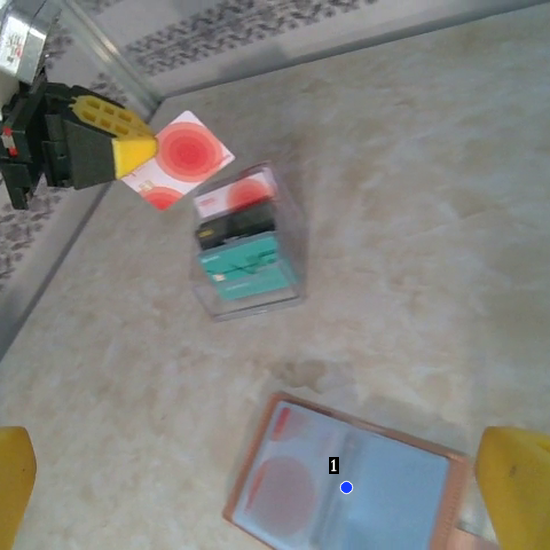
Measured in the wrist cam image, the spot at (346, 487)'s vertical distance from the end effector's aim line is 19 centimeters down.
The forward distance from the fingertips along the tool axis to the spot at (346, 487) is 14 centimeters.
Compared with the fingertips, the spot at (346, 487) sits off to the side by 6 centimeters right.
